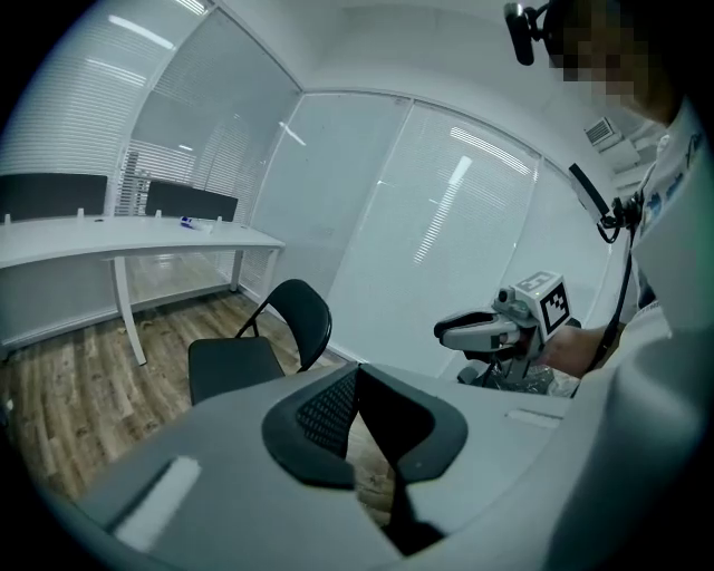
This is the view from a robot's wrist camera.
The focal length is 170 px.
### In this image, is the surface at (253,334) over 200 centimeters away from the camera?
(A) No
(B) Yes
(A)

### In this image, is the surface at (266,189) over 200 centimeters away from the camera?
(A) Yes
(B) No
(B)

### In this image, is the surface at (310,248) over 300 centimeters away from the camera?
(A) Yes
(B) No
(B)

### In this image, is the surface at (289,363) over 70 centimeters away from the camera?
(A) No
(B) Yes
(B)

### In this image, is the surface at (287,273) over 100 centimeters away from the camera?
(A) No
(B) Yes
(B)

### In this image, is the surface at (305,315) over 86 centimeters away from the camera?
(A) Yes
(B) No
(B)

